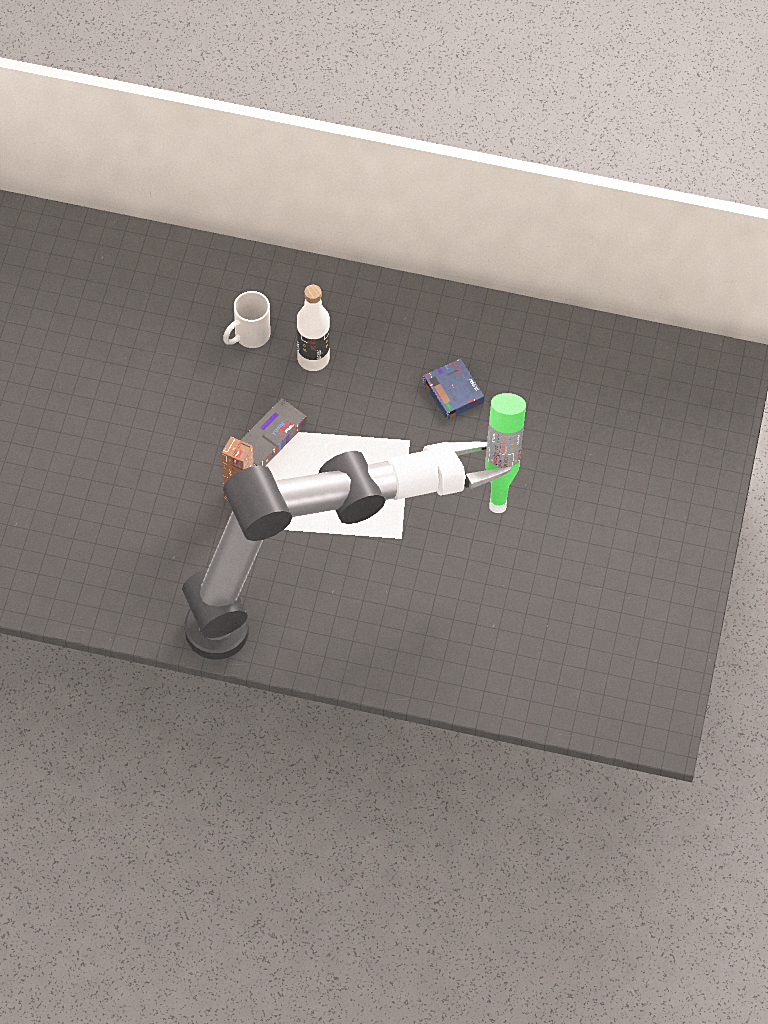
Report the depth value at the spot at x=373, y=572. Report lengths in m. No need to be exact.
5.3 metres

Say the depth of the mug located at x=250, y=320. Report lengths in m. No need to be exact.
5.4 metres

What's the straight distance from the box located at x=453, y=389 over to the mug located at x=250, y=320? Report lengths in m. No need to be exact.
0.4 metres

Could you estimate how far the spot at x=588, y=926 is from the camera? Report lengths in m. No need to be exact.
5.6 metres

